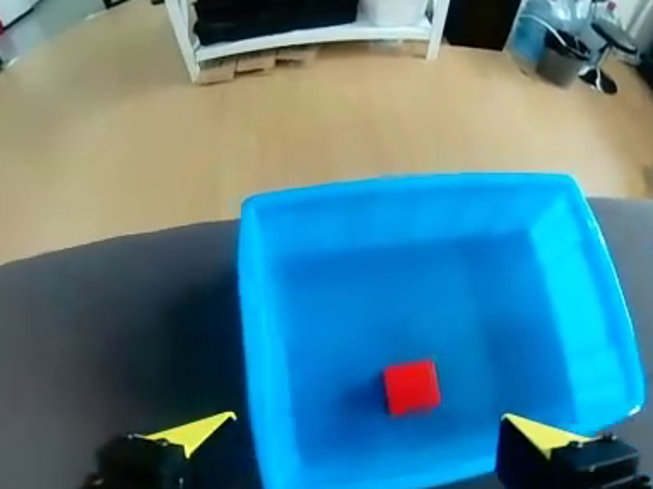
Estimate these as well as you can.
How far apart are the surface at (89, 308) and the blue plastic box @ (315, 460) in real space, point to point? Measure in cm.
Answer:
~23 cm
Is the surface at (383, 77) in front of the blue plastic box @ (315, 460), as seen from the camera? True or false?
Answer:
False
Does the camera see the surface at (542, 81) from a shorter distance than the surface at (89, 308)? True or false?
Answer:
False
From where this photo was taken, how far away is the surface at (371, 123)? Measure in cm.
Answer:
~128 cm
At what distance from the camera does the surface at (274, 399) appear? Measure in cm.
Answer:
~18 cm
